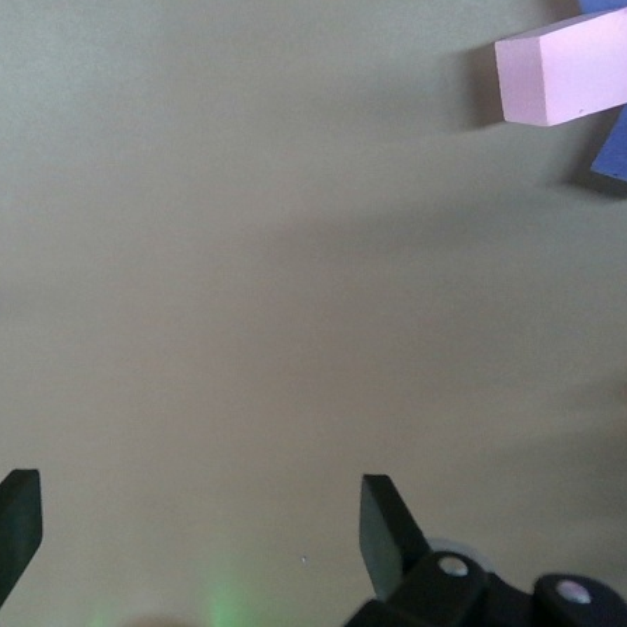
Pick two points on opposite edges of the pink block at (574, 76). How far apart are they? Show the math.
Real size ~ 6.3 cm
Endpoints: (559, 23), (585, 113)
Size in the image = sqrt((585 - 559)**2 + (113 - 23)**2) = 94 px
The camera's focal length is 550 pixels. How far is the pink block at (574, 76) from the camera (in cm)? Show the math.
Depth = focal length * real size / size in the image = 550 * 6.3 / 94 = 36.9 cm
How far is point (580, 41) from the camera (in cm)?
35.6
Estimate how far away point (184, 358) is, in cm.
49.9
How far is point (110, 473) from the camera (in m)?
0.55
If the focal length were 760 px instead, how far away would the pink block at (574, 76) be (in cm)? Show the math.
Depth = focal length * real size / size in the image = 760 * 6.3 / 94 = 50.9 cm
